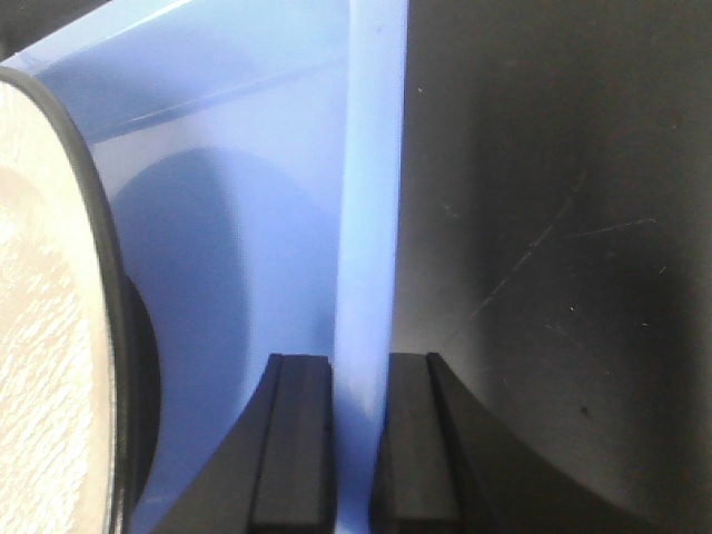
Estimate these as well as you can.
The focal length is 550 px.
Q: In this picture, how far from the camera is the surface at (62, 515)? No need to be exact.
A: 6 in
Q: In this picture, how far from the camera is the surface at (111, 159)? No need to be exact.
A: 9 in
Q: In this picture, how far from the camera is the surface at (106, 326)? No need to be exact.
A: 4 in
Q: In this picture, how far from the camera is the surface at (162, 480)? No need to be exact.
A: 7 in
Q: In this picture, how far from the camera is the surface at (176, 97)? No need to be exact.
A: 8 in
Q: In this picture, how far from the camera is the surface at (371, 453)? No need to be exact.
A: 4 in
